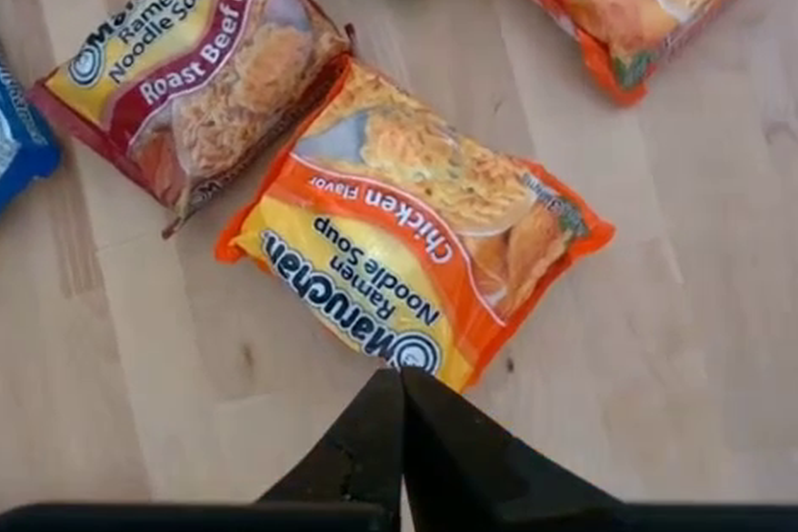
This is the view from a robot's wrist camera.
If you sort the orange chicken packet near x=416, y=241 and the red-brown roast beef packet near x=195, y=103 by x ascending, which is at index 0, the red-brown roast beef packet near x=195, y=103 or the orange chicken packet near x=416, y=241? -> the red-brown roast beef packet
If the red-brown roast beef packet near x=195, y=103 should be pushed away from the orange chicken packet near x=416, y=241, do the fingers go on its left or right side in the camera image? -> right
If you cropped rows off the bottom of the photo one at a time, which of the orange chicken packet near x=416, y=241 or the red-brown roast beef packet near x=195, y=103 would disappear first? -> the orange chicken packet
